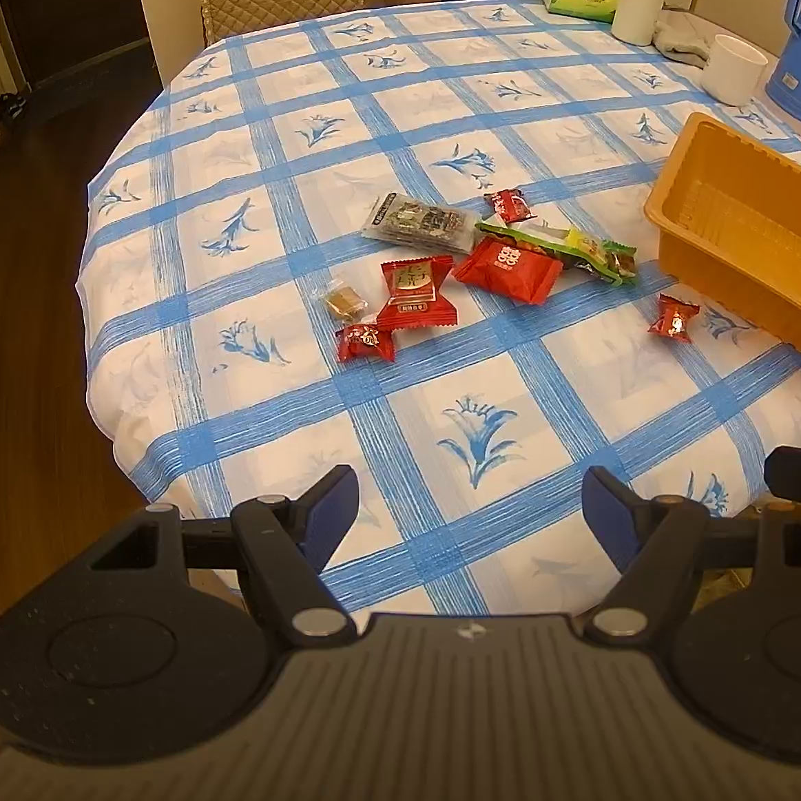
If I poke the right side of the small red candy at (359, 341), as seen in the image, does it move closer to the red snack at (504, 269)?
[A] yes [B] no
B
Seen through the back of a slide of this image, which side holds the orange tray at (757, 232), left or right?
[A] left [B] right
A
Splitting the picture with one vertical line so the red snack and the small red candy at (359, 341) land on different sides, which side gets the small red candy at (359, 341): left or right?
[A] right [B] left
B
